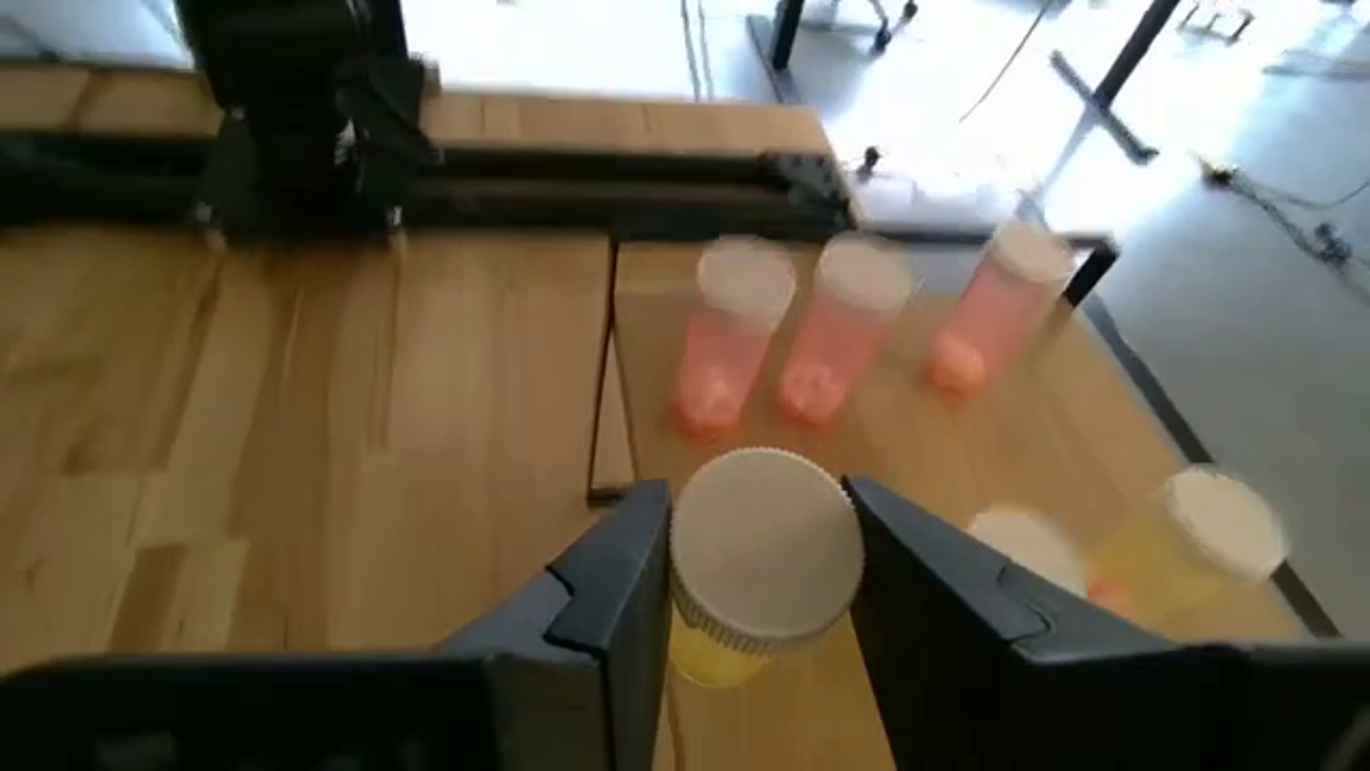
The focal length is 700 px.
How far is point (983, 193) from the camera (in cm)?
220.2
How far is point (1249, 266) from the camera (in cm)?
220.6
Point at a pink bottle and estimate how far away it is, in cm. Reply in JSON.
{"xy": [863, 275], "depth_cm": 19.0}
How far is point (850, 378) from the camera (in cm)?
21.9
